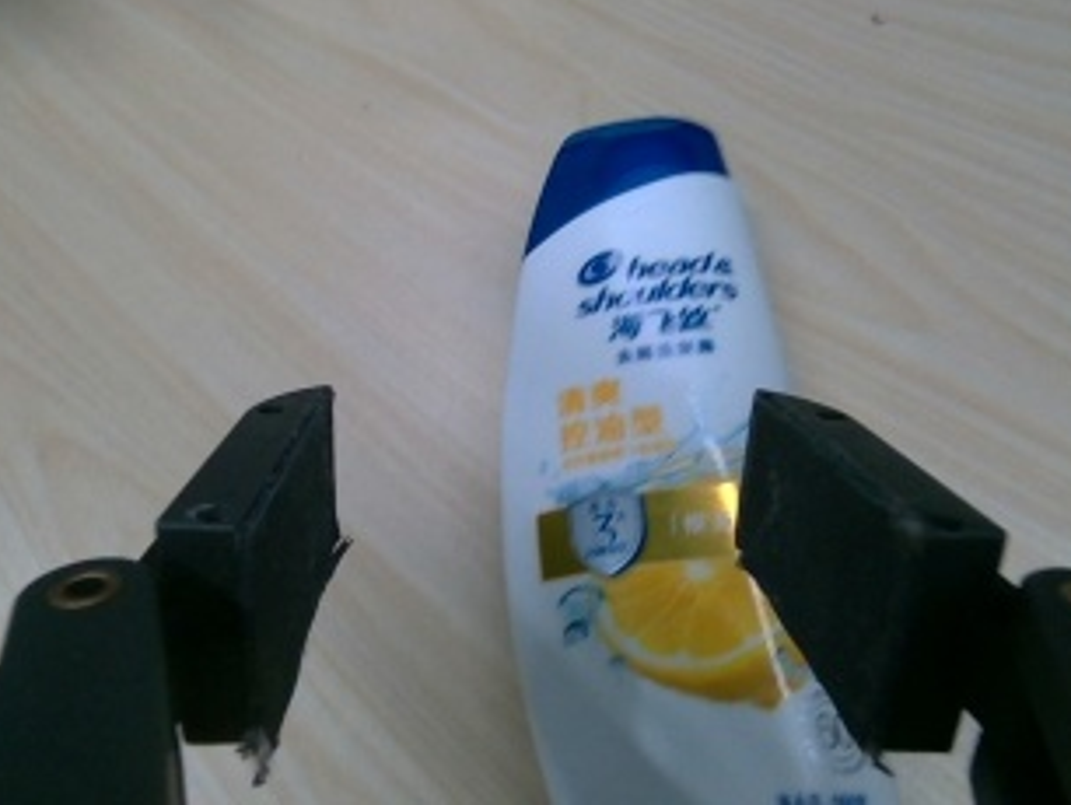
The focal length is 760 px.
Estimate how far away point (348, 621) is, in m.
0.16
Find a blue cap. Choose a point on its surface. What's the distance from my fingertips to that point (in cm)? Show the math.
Where the fingertips would meet: pixel (524, 429), depth: about 11.2 cm
Blue cap: pixel (617, 155), depth: about 18.0 cm
Forward = object depth - fingertip depth = 18.0 - 11.2 = 6.8 cm
Right of the fingertips: about 2.7 cm
Down from the fingertips: about -6.1 cm
Straight-line distance = sqrt(forward^2 + right^2 + down^2) = sqrt(6.8^2 + 2.7^2 + (-6.1)^2) = 9.5 cm
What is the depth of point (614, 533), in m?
0.14
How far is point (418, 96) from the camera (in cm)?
24.7
